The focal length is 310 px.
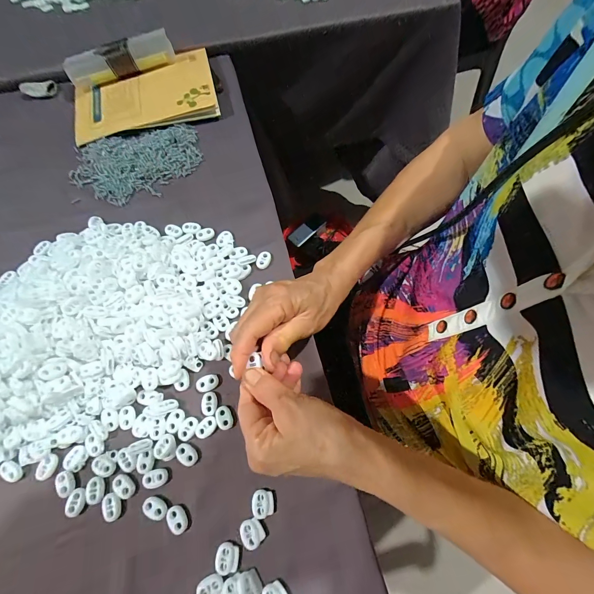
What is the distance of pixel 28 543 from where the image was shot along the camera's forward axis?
10.87 inches

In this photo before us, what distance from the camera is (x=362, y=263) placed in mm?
308

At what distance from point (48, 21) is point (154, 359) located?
741 millimetres

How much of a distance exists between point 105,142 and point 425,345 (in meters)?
0.493

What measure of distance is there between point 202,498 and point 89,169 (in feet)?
1.417

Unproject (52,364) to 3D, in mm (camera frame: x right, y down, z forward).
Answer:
(-232, 65, 294)

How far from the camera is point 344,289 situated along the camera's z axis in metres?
0.297

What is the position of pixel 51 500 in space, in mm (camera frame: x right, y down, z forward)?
(-226, 187, 284)

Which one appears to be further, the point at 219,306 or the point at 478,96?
the point at 478,96

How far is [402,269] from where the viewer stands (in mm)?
352

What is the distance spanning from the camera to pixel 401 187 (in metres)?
0.334

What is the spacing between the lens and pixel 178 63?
0.471 m

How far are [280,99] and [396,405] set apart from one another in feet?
1.847

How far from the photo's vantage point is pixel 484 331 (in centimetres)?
21.3

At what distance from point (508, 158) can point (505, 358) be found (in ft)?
0.538

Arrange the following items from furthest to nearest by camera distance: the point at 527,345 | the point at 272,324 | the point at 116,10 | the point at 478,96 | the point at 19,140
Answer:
the point at 478,96 > the point at 116,10 > the point at 19,140 > the point at 272,324 > the point at 527,345

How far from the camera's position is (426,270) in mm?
303

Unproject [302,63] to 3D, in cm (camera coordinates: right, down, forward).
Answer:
(0.9, -40.7, 53.9)

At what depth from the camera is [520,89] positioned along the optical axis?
0.813 feet

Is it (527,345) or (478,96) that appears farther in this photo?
(478,96)

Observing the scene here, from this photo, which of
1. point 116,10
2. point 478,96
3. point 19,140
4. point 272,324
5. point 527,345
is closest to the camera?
point 527,345

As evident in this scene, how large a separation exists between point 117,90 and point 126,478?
1.730 feet
